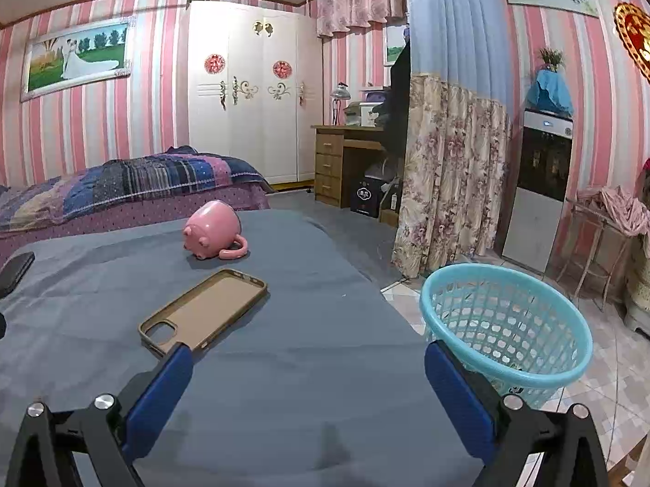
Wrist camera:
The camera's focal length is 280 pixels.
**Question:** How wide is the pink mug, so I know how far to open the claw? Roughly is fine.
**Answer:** 9cm.

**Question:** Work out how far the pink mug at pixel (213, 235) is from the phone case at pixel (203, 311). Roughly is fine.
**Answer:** 14cm.

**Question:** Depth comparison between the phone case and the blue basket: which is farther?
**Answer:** The blue basket.

